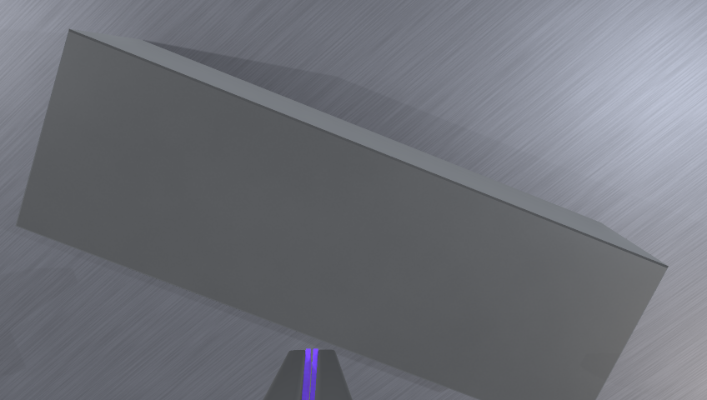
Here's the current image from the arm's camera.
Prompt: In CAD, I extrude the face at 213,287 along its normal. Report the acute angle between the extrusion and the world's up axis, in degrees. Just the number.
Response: 0

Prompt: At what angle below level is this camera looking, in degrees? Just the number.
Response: 78

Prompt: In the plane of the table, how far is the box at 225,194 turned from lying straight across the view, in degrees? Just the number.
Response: 21

